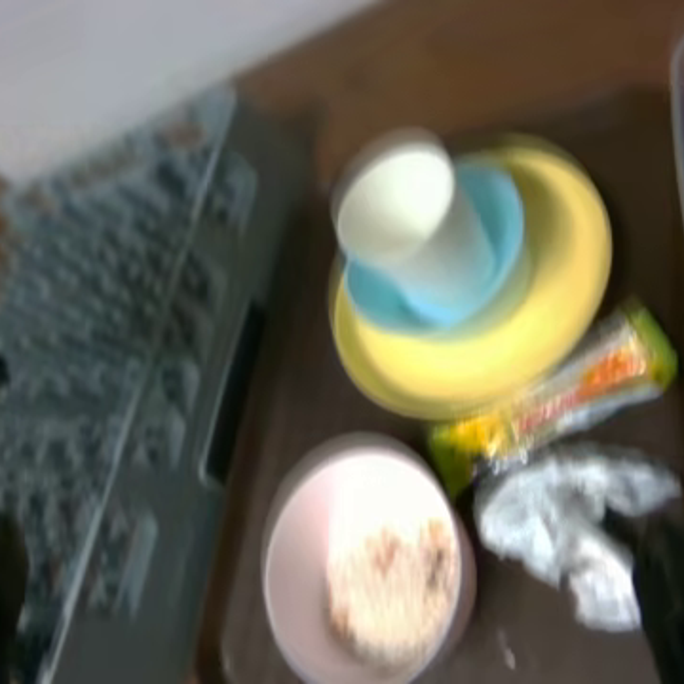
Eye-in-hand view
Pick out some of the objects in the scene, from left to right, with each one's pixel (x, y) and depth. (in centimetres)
1. pink bowl: [348, 487]; 35.3 cm
2. white cup: [401, 211]; 37.3 cm
3. blue bowl: [494, 196]; 36.7 cm
4. crumpled clear plastic wrapper: [546, 513]; 29.0 cm
5. yellow plate: [565, 263]; 36.2 cm
6. yellow snack wrapper: [626, 360]; 30.6 cm

